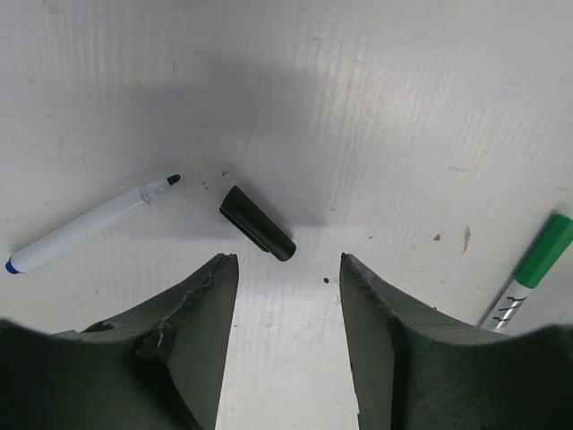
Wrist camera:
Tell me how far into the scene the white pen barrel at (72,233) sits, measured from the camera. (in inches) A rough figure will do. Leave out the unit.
6
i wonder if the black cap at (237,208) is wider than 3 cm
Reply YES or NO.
NO
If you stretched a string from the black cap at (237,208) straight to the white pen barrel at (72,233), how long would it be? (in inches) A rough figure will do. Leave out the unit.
3
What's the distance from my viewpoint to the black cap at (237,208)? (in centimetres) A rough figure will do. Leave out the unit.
15
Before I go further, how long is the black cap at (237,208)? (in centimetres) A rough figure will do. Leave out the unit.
4
